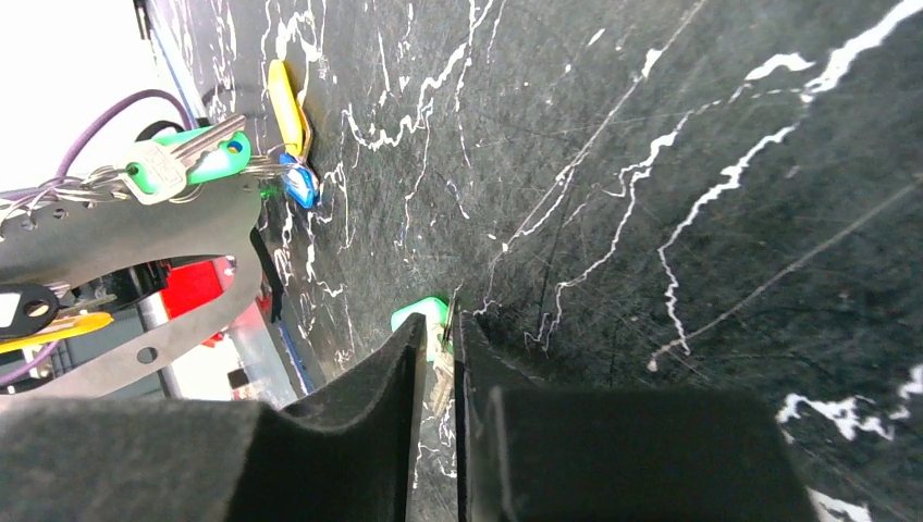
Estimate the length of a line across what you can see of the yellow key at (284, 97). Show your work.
Real span ≈ 4.7 cm
Edge pixels: (272, 61), (304, 158)
Apparent span = √((304 - 272)² + (158 - 61)²) = 102 px
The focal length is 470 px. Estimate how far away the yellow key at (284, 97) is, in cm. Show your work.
Depth = focal length × real span / apparent span = 470 × 4.7 / 102 = 21.7 cm
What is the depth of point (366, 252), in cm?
20.5
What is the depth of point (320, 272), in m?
0.269
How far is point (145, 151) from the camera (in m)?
0.190
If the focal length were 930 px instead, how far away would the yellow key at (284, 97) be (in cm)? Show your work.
Depth = focal length × real span / apparent span = 930 × 4.7 / 102 = 42.9 cm
